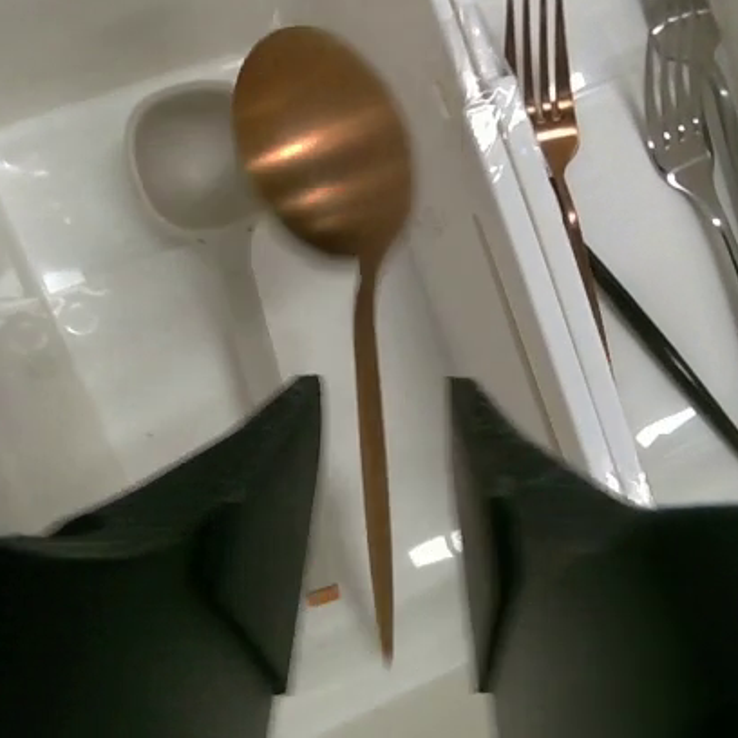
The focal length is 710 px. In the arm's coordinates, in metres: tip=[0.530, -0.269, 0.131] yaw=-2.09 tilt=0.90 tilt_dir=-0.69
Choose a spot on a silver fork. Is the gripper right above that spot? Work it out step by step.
Silver fork: pixel (679, 6)
Where the gripper would land: (331, 357)
Offset right in the image ≈ 0.134 m
Offset up in the image ≈ 0.132 m
Image right, in the arm's axes = (cos(yaw), sin(yaw)) = (cos(-2.09), sin(-2.09)) = (-0.496, -0.868)
Image up, in the arm's axes = (-sin(yaw), cos(yaw)) = (0.868, -0.496)
Move = offset right × image right + offset up × image up = 0.134 × (-0.496, -0.868) + 0.132 × (0.868, -0.496) = (0.048, -0.182) m
Goal = tip + move = (0.530, -0.269) + (0.048, -0.182) = (0.578, -0.451) m
Length of the move = √(0.048² + (-0.182)²) = 0.188 m
Lined up (within 0.02 m)? 0.188 ≥ 0.02, so no
